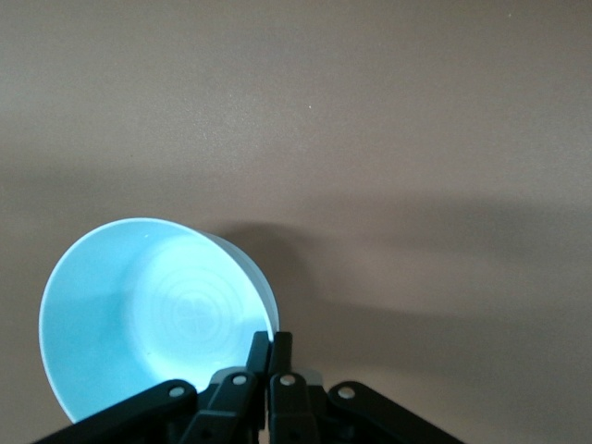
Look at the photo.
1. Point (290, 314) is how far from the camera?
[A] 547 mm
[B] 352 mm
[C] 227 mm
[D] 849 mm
C
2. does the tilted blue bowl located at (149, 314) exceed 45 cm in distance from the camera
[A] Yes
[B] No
B
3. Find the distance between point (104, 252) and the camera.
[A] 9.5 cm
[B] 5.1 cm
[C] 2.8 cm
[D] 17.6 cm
D
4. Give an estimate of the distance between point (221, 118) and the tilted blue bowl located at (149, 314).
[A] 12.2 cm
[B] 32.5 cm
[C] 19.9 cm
A
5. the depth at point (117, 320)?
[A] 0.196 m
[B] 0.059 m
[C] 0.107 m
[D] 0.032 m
A
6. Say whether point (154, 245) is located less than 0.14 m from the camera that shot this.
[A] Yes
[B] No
B
